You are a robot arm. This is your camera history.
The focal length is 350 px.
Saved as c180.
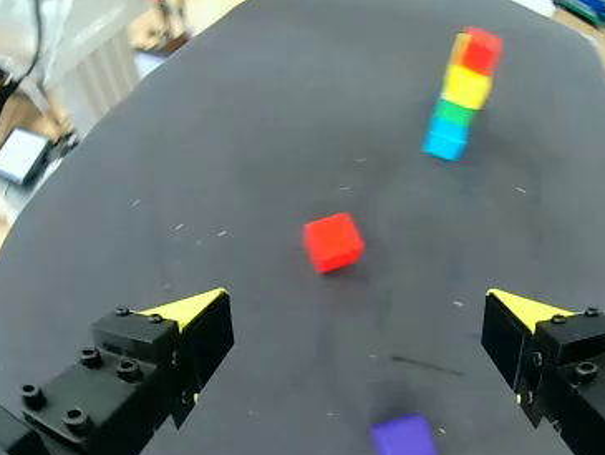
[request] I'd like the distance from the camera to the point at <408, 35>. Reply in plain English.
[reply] Depth: 43.8 centimetres.
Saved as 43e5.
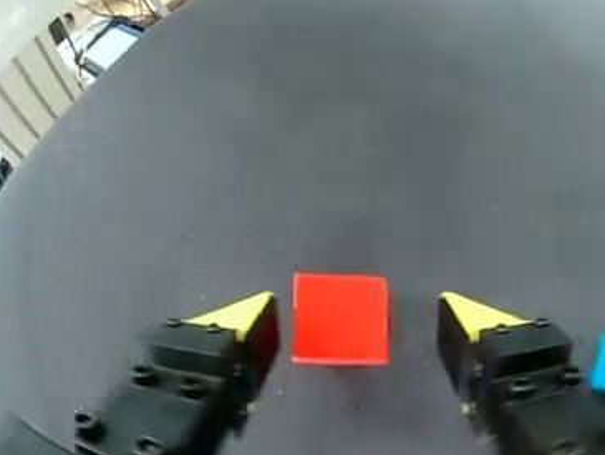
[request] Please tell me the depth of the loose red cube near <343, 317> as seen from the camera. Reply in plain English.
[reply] It's about 10.9 centimetres away.
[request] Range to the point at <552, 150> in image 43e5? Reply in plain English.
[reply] Estimated at 16.6 centimetres.
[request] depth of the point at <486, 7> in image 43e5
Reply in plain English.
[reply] Depth: 21.2 centimetres.
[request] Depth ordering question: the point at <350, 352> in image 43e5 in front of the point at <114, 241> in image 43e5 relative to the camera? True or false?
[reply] true
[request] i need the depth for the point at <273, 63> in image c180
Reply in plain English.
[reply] The depth is 38.6 centimetres.
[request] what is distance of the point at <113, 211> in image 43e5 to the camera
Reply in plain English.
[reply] 15.2 centimetres.
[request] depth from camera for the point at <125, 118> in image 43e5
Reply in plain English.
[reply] It's about 16.9 centimetres away.
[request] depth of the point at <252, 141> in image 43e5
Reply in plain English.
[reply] The depth is 16.5 centimetres.
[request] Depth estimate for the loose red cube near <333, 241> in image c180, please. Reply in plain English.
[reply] About 24.6 centimetres.
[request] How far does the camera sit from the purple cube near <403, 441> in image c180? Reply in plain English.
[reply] Close to 18.0 centimetres.
